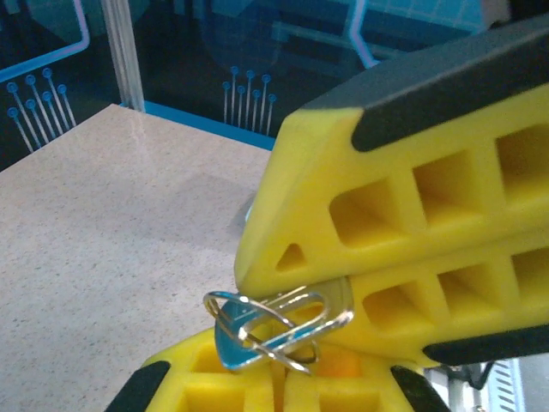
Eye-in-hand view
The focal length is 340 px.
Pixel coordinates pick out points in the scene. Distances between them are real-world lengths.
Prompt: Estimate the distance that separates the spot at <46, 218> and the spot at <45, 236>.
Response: 3.9 cm

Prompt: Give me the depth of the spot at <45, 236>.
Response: 50.8 cm

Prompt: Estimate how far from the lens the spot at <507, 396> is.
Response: 41.2 cm

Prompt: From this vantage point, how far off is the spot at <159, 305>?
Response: 45.0 cm

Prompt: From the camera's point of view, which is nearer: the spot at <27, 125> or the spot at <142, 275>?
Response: the spot at <142, 275>

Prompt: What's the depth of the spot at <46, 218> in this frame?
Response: 53.3 cm

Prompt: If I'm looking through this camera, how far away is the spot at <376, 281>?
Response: 5.7 cm

